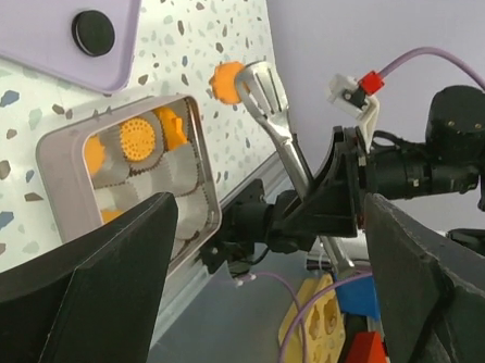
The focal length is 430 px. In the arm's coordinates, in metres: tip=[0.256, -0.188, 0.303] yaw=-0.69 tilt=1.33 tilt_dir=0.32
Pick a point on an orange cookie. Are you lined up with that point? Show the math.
Orange cookie: pixel (225, 79)
Where the gripper would land if lowered straight down: left of the picture
Offset right in the picture ≈ 0.199 m
Offset up in the picture ≈ 0.101 m
Picture right, in the arm's axes = (cos(yaw), sin(yaw)) = (cos(-0.69), sin(-0.69)) = (0.771, -0.637)
Picture up, in the arm's axes = (-sin(yaw), cos(yaw)) = (0.637, 0.771)
Move = offset right × picture right + offset up × picture up = 0.199 × (0.771, -0.637) + 0.101 × (0.637, 0.771) = (0.218, -0.049) m
Goal = tip + move = (0.256, -0.188) + (0.218, -0.049) = (0.474, -0.237) m
Length of the move = √(0.218² + (-0.049)²) = 0.223 m
Lined up (within 0.02 m)? 0.223 ≥ 0.02, so no
